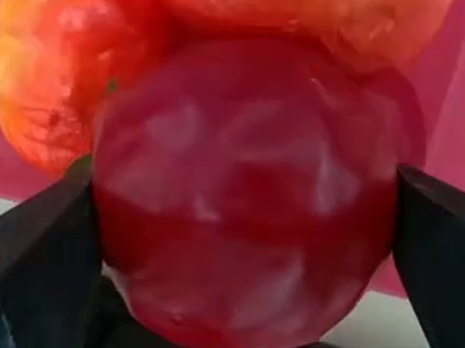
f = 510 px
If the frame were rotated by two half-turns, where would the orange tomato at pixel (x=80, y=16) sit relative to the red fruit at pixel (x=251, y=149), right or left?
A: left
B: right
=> A: left
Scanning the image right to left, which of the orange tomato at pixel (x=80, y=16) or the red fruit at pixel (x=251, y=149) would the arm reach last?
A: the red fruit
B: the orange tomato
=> B: the orange tomato
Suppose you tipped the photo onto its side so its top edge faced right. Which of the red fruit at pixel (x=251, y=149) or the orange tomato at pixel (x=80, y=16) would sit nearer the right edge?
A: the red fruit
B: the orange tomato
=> B: the orange tomato
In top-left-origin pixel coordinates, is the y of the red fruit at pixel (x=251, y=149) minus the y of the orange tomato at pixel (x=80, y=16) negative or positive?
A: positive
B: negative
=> A: positive
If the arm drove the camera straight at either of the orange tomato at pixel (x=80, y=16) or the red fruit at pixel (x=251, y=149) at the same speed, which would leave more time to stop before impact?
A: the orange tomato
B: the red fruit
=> A: the orange tomato
